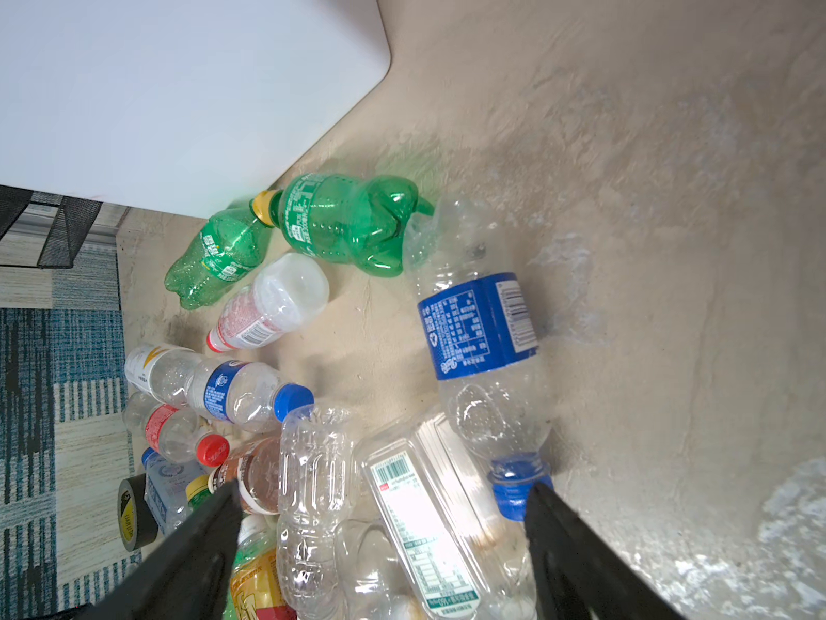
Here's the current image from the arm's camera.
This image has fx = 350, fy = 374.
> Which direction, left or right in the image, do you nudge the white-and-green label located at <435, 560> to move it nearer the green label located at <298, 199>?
left
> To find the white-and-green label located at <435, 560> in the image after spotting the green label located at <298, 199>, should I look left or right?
right
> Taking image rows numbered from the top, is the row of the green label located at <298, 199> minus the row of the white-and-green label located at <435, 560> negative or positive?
negative
